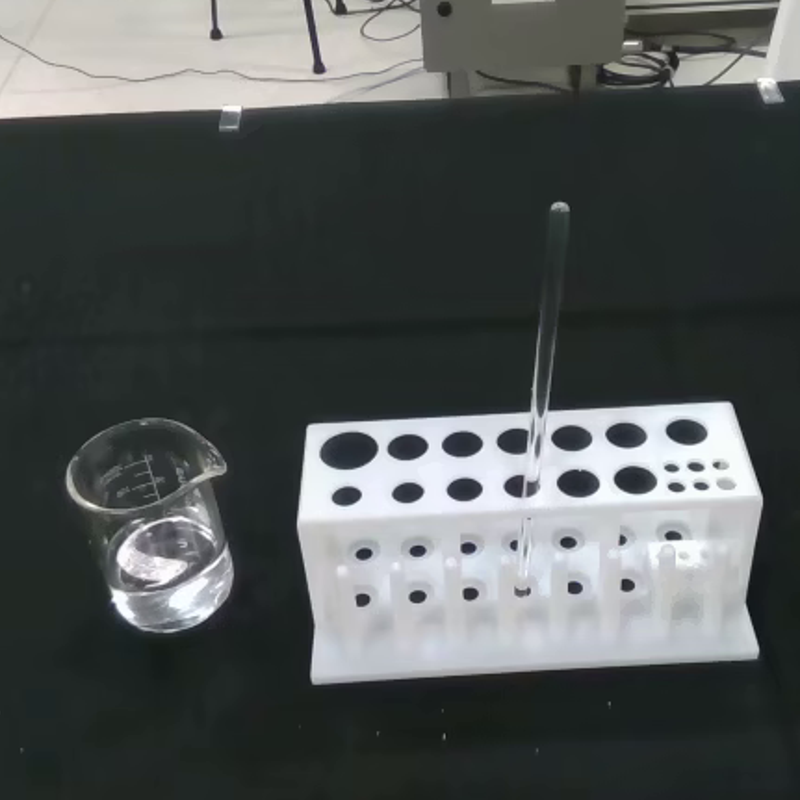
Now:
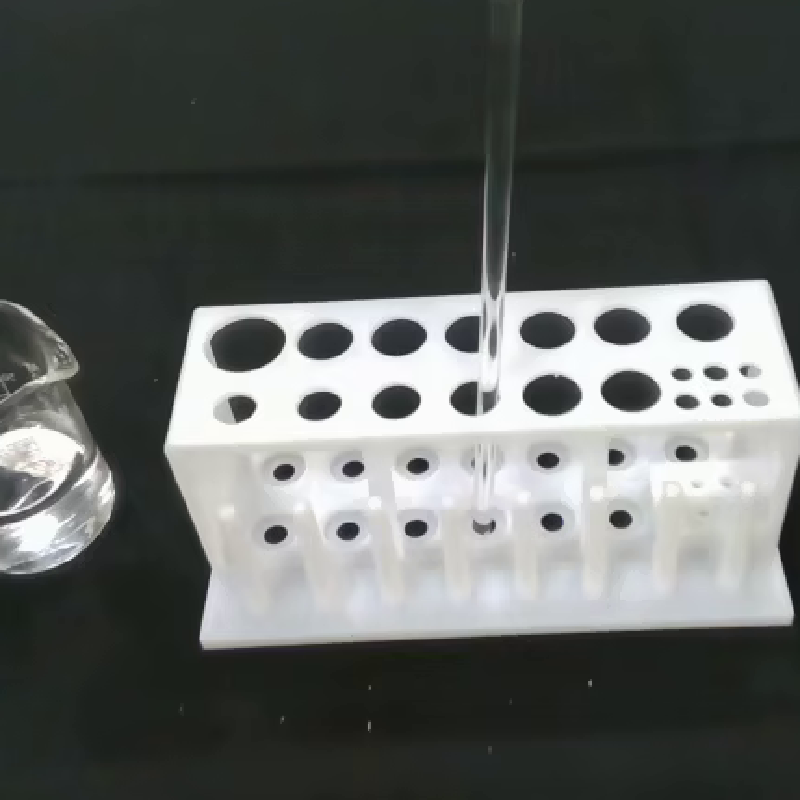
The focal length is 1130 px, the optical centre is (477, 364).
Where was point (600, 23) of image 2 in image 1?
[588, 207]
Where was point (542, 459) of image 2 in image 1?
[564, 541]
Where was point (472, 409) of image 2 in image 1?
[519, 494]
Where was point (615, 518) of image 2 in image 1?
[622, 584]
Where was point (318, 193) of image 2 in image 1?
[372, 341]
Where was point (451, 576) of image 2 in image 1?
[502, 625]
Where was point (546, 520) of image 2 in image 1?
[570, 586]
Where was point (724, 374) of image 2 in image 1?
[702, 467]
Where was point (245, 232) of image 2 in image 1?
[316, 372]
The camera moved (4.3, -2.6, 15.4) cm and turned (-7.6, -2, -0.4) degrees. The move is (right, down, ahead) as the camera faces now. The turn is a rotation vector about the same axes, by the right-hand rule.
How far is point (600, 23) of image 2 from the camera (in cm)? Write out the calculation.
In image 1: (588, 207)
Lens distortion: small
Without the rotation = (588, 207) rotated by (7.6, 2, 0.4) degrees = (633, 50)
Shift in x = 633 - 600 = 33 px
Pixels from centre = 633 - 477 = 156 px
Depth = (focal length · move right - pixels from centre · move ahead) / shift = (1130 · 4.3 - 156 · 15.4) / 33 = (4859 - 2402.4) / 33 = 2456.6 / 33 = 74.4 cm
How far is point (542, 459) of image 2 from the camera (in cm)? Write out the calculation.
In image 1: (564, 541)
Lens distortion: small
Without the rotation = (564, 541) rotated by (7.6, 2, 0.4) degrees = (602, 391)
Shift in y = 391 - 459 = -68 px
Pixels from centre = 391 - 364 = 27 px
Depth = (focal length · move down - pixels from centre · move ahead) / shift = (1130 · (-2.6) - 27 · 15.4) / (-68) = (-2938 - 415.8) / (-68) = -3353.8 / (-68) = 49.3 cm
